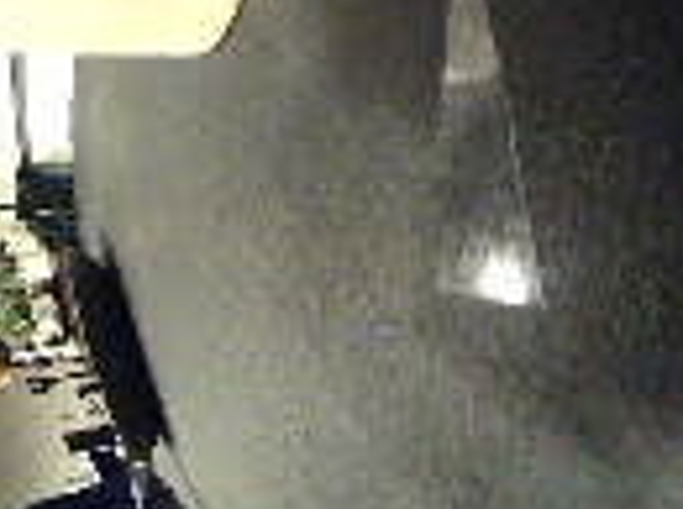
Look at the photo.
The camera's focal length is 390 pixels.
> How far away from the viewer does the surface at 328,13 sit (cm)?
Close to 8.1 cm.
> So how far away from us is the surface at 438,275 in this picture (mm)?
Its depth is about 76 mm.
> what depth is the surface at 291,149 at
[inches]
Looks like 4.1 in.
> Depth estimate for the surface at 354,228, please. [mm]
It's 91 mm away.
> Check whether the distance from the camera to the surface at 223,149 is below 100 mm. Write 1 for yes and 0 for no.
0
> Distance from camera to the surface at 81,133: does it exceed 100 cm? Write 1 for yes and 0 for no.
0
